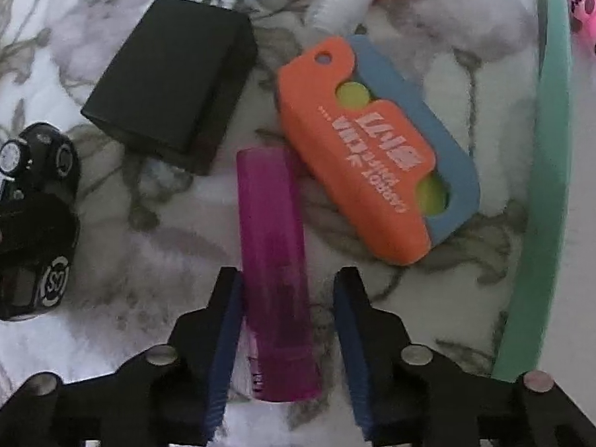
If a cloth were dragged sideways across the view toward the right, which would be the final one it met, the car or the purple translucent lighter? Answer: the purple translucent lighter
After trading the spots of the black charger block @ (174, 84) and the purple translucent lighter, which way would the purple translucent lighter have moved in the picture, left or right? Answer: left
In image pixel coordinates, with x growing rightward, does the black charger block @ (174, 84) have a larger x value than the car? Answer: yes
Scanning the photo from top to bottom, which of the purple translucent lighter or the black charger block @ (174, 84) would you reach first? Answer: the black charger block
